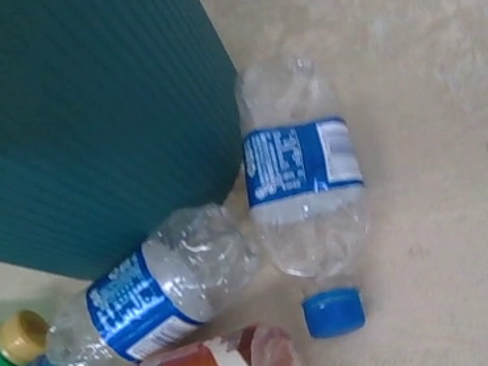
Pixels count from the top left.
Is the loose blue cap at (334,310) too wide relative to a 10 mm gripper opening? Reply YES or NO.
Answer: YES
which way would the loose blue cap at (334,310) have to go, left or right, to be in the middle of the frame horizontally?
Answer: Left
